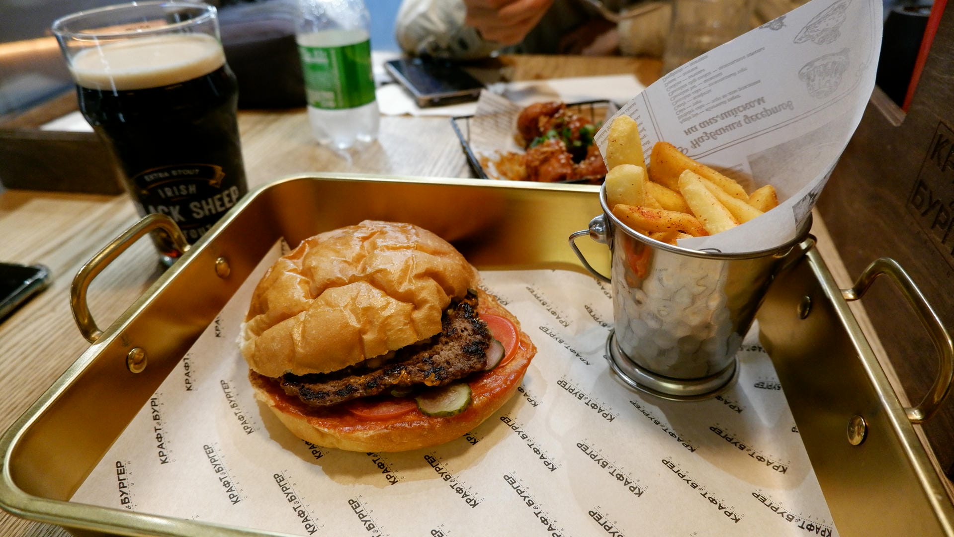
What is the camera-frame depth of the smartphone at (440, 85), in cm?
68.6
